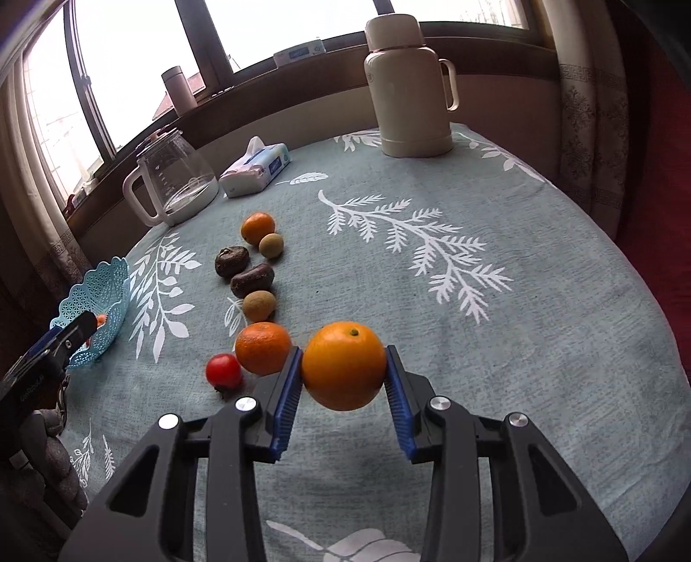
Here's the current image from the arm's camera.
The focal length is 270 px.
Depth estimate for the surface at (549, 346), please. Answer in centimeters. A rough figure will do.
Depth: 13 cm.
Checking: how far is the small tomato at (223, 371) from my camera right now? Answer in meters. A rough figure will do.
Its depth is about 0.17 m.
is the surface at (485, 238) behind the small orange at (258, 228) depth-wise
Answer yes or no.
No.
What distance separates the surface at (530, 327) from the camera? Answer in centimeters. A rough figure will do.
15 cm, roughly.
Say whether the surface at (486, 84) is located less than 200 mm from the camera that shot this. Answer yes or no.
No.
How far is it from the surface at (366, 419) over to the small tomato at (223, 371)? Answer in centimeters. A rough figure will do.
approx 10 cm
